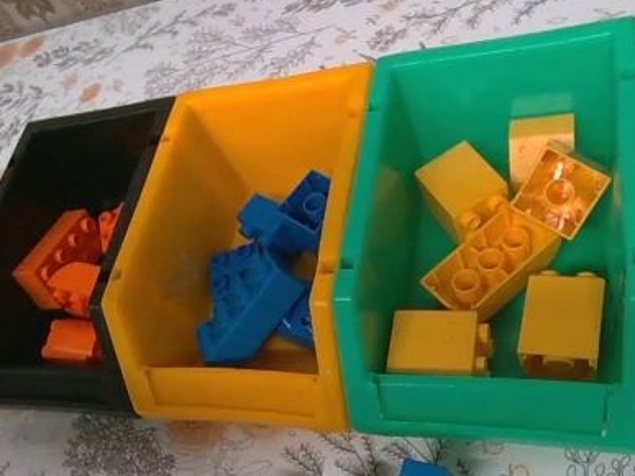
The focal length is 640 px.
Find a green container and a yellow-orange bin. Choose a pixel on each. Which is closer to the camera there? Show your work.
Green container: pixel (437, 99), depth ≈ 32.6 cm
Yellow-orange bin: pixel (237, 141), depth ≈ 38.3 cm
Comparison: 32.6 < 38.3
Answer: green container
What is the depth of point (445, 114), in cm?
33.3
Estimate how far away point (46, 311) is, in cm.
42.3
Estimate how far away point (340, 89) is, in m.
0.331
